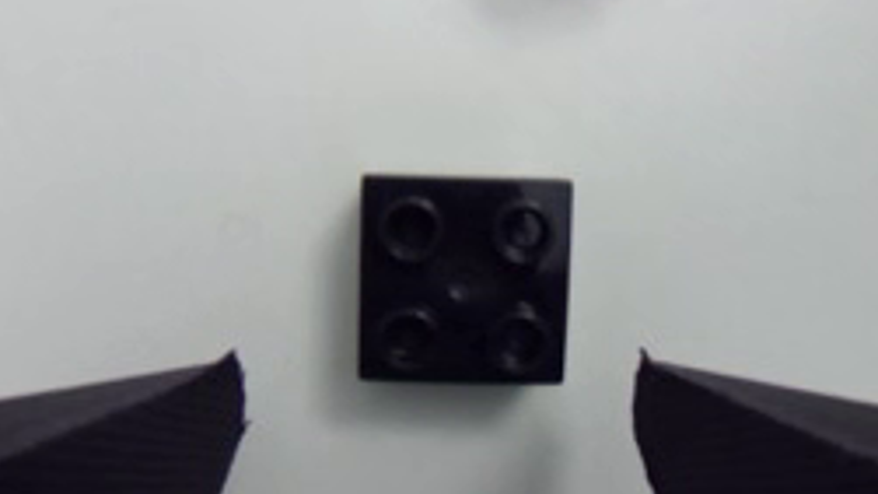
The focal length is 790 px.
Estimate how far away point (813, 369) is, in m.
0.14
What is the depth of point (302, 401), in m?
0.14
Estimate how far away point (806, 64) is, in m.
0.13
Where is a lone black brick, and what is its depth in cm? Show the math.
Location: (466, 278)
Edges: (361, 278), (567, 284)
Size in the image = sqrt((567 - 361)**2 + (284 - 278)**2) = 206 px
True size ~ 3.1 cm
Distance = focal length * true size / size in the image = 790 * 3.1 / 206 = 11.9 cm
